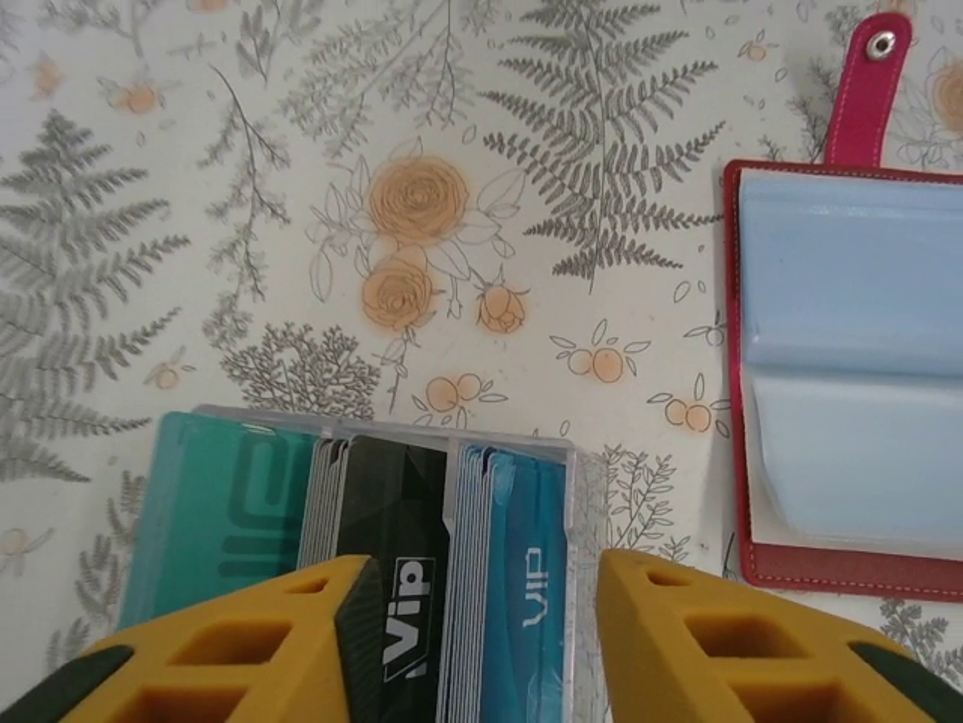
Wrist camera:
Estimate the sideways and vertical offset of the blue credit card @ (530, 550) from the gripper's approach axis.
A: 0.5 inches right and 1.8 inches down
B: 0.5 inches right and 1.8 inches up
A: 0.5 inches right and 1.8 inches down
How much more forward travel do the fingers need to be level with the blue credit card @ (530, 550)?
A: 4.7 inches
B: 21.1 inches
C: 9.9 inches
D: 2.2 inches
D: 2.2 inches
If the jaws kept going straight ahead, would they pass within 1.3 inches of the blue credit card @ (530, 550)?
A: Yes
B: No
B: No
